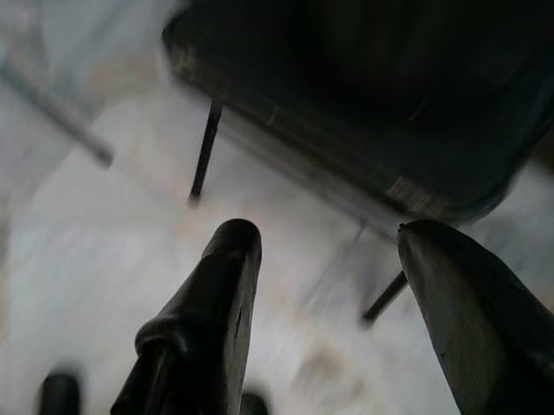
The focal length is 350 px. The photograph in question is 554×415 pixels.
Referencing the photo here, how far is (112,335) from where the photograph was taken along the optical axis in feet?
2.055

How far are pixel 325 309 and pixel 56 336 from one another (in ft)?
1.578

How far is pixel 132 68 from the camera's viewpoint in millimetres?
880

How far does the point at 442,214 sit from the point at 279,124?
16.4 centimetres

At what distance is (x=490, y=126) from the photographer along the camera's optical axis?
315 mm

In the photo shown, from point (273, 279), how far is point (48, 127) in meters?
0.641

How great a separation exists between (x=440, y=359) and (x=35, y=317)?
2.449ft

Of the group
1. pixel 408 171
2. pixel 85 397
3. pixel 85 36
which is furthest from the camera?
pixel 85 36

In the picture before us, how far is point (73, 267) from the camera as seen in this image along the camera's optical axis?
67.2cm

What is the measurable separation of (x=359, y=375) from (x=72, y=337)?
0.509 m

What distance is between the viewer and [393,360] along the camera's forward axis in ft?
2.008

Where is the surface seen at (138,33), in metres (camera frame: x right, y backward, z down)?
(-0.361, -0.919, -0.447)

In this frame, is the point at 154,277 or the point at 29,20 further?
the point at 29,20

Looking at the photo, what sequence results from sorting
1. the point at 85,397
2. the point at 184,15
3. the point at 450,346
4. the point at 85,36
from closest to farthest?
the point at 450,346, the point at 184,15, the point at 85,397, the point at 85,36

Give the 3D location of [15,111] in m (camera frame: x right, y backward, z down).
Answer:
(-0.626, -0.843, -0.223)

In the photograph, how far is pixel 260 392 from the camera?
59.9 cm

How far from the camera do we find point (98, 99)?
0.853m

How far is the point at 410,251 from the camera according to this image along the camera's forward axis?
97 millimetres

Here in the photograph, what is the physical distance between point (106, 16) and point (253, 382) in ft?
3.195

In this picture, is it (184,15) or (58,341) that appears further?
(58,341)

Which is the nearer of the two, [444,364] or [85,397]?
[444,364]

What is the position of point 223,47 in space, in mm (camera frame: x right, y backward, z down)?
(-53, -348, -155)

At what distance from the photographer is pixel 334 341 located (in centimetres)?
62.6
